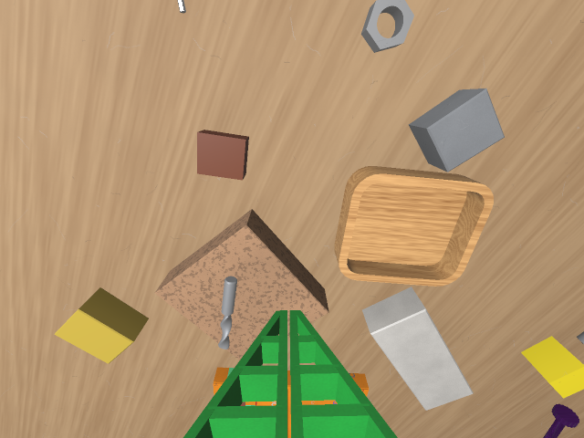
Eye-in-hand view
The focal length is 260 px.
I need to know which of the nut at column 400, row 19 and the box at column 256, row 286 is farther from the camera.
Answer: The box.
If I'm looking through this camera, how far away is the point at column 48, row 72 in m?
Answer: About 0.183 m.
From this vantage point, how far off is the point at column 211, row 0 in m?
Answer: About 0.167 m.
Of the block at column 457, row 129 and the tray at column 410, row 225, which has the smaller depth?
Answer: The block.
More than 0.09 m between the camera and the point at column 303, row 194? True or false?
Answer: True.
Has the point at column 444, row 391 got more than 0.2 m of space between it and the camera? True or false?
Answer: True.
